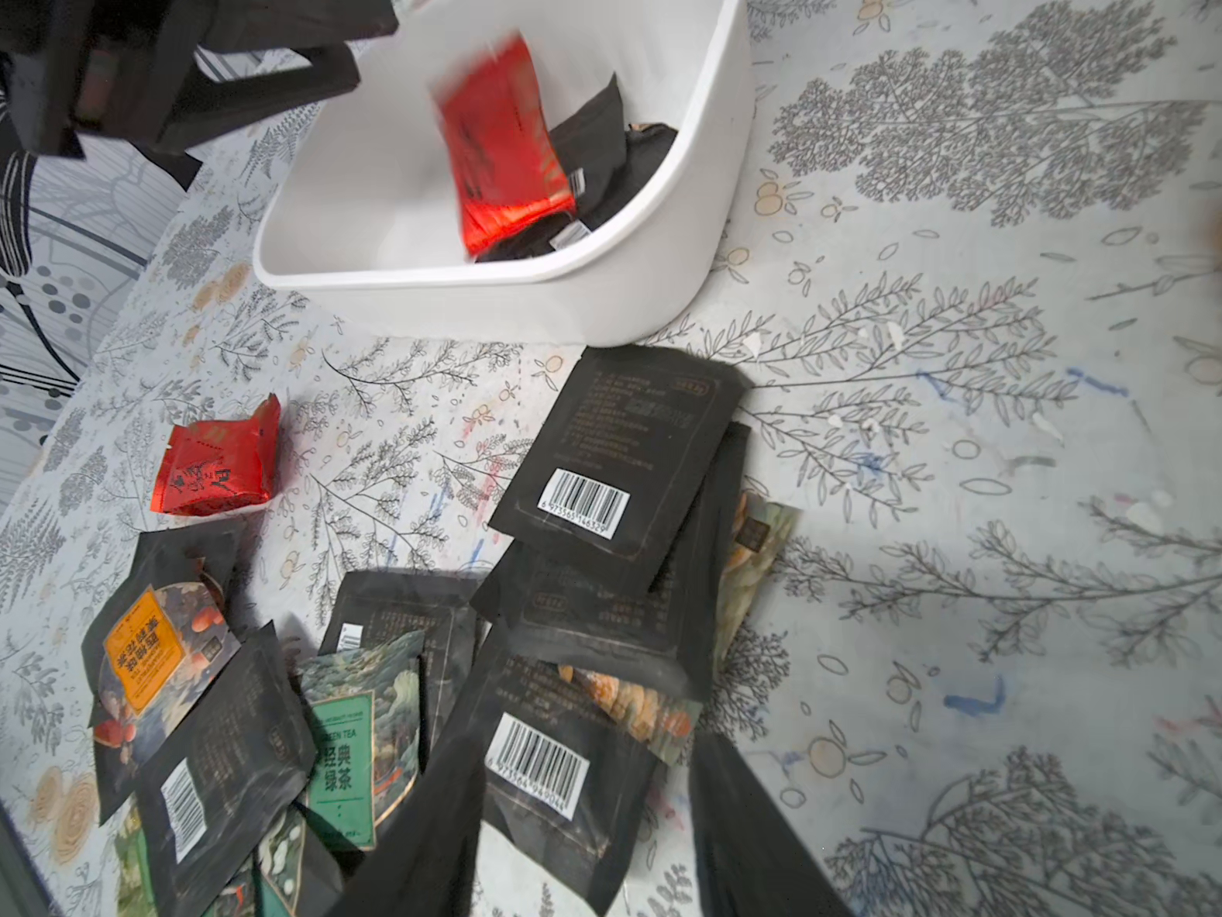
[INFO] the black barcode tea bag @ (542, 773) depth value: 16.5 centimetres
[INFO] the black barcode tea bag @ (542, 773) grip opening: 4.8 centimetres
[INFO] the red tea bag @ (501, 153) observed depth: 26.4 centimetres
